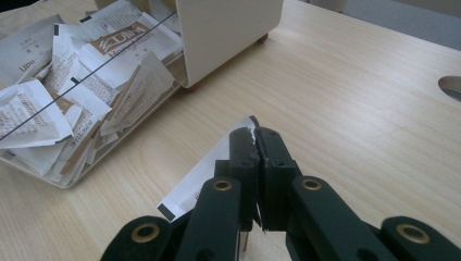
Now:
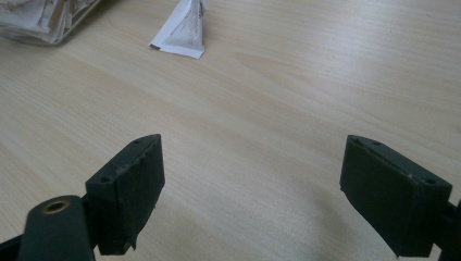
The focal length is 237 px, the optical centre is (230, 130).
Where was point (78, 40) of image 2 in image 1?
[97, 182]
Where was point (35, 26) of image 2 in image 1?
[46, 174]
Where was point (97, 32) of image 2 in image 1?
[122, 171]
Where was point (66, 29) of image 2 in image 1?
[87, 166]
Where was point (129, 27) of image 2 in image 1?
[164, 176]
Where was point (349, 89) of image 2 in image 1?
out of view
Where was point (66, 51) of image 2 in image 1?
[77, 202]
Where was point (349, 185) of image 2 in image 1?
on the gripper
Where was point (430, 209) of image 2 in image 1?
on the gripper
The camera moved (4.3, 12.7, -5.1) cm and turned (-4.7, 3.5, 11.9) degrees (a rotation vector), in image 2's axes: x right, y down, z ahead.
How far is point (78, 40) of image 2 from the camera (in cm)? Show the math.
Match in image 1: (97, 182)
Lens distortion: small
Corrected for the turn = (97, 182) rotated by (4.7, -3.5, -11.9) degrees = (92, 192)
Shift in y = 192 - 40 = 152 px
Pixels from centre = 192 - 130 = 62 px
Depth = (focal length · move down - pixels from centre · move ahead) / shift = (237 · 12.7 - 62 · (-5.1)) / 152 = (3009.9 - (-316.2)) / 152 = 3326.1 / 152 = 21.9 cm
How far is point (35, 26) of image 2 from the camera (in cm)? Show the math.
Match in image 1: (46, 174)
Lens distortion: small
Corrected for the turn = (46, 174) rotated by (4.7, -3.5, -11.9) degrees = (37, 195)
Shift in y = 195 - 26 = 169 px
Pixels from centre = 195 - 130 = 65 px
Depth = (focal length · move down - pixels from centre · move ahead) / shift = (237 · 12.7 - 65 · (-5.1)) / 169 = (3009.9 - (-331.5)) / 169 = 3341.4 / 169 = 19.8 cm
